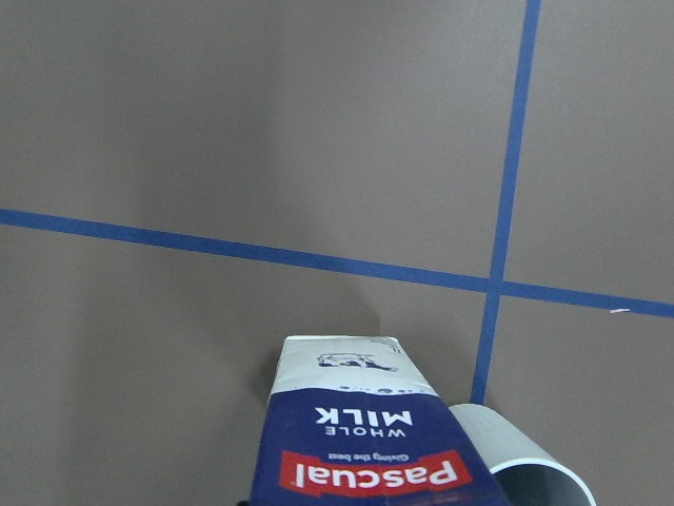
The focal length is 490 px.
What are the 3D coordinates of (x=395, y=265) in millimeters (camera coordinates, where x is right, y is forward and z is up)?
(40, 341, -6)

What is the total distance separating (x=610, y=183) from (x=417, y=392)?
0.228m

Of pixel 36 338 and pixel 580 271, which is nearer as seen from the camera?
pixel 36 338

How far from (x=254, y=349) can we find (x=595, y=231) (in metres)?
0.255

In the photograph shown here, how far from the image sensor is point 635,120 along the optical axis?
348mm

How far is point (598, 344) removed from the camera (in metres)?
0.354

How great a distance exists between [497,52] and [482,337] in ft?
0.655

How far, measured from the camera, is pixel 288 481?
164 mm

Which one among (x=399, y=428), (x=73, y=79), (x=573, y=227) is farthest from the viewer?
(x=573, y=227)

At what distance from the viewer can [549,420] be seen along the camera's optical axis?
354 millimetres

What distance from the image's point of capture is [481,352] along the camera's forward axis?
348mm

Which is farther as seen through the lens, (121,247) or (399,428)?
(121,247)

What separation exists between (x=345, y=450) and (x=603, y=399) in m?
0.260

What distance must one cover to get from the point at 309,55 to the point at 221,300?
0.176m

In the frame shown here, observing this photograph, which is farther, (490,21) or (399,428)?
(490,21)

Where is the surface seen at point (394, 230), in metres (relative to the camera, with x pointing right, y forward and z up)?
(0.039, 0.340, 0.018)

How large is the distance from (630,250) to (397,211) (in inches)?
6.77

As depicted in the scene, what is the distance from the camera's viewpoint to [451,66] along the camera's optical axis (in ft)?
1.106

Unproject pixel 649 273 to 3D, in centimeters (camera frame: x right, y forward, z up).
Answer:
(22.6, 35.4, -1.3)

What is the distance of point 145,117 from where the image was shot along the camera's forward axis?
12.78 inches

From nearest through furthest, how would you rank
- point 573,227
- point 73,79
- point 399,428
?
1. point 399,428
2. point 73,79
3. point 573,227

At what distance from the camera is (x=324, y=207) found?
1.101 ft

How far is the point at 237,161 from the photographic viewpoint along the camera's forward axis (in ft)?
1.083
